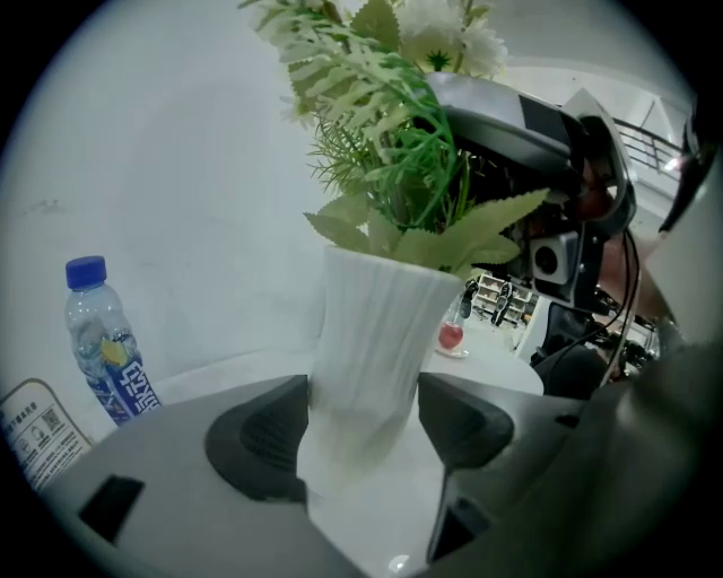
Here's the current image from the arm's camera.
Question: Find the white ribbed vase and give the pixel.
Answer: x=379, y=327

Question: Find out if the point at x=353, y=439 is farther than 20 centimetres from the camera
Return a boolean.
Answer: False

